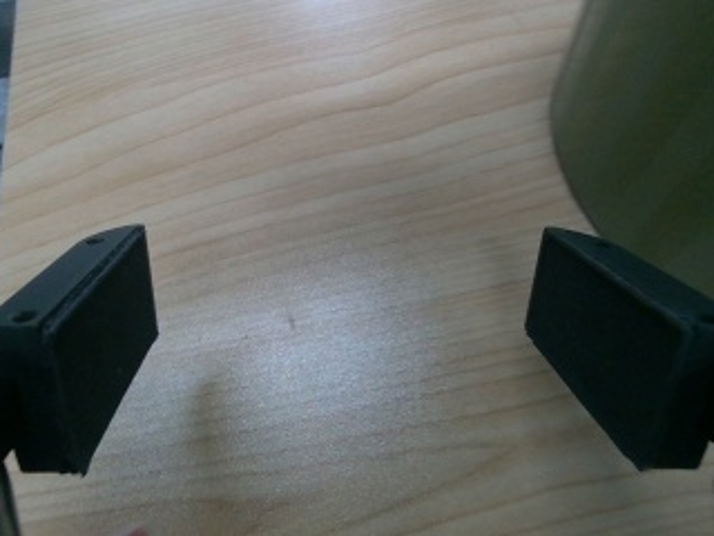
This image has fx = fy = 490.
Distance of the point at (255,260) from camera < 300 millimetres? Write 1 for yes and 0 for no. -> 1
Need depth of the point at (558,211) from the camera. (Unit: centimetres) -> 16.1 centimetres.
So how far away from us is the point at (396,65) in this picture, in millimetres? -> 191 millimetres.
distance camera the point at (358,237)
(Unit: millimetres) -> 154 millimetres.
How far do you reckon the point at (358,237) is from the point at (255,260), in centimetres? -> 3.3 centimetres.
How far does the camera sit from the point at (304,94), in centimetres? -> 18.4 centimetres.
